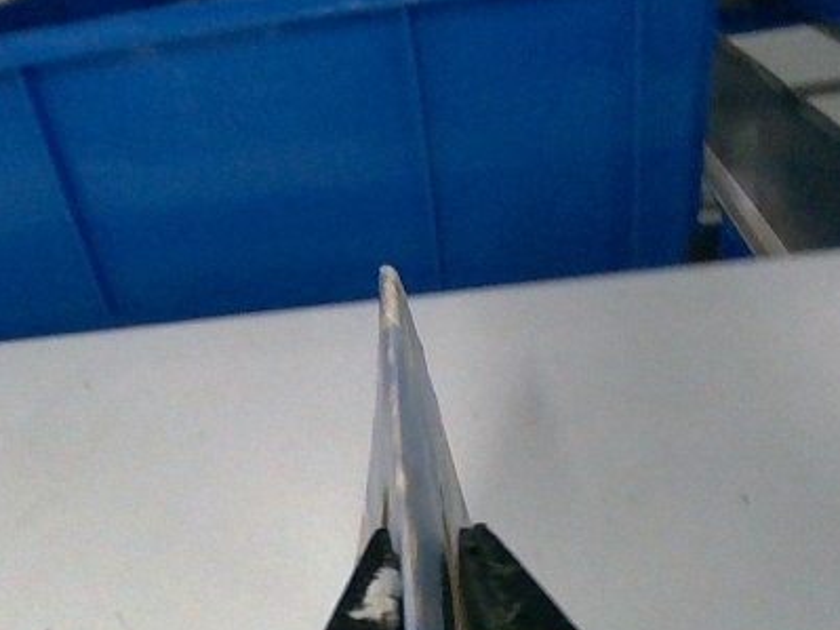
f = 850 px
(1) how much do we shift the wrist sideways to center the fingers on the blue bin @ (449, 85)
Answer in a sentence.
Solution: The lateral move that lines the hand up with the blue bin @ (449, 85) is 3.6 cm right.
(2) How far must I push the gripper forward so the fingertips line up with the blue bin @ (449, 85)? Answer in a sentence.
Solution: The axial distance from the jaws to the blue bin @ (449, 85) is 32.8 cm.
